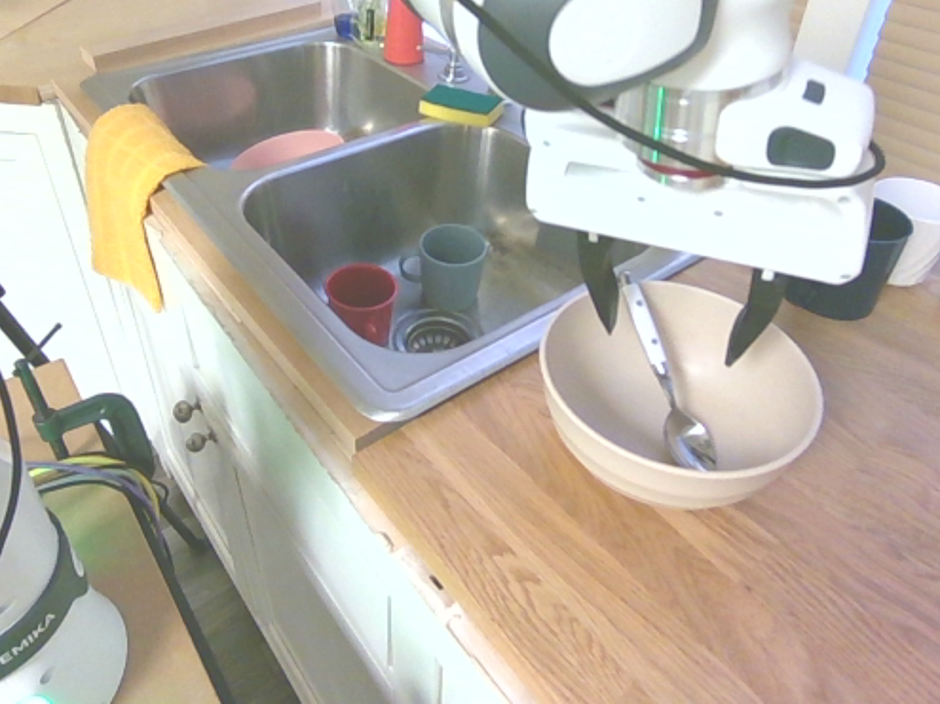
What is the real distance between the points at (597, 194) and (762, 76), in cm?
12.5
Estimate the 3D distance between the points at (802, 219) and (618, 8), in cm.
17.9
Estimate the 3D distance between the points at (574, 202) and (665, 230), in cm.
5.8
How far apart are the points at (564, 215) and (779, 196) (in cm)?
12.9
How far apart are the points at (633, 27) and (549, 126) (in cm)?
14.3
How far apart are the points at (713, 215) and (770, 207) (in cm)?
3.0
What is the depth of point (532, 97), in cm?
33.4
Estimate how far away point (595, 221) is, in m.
0.48
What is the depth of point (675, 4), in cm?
31.2
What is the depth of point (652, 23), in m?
0.31
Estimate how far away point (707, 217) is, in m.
0.43
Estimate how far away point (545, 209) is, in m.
0.49
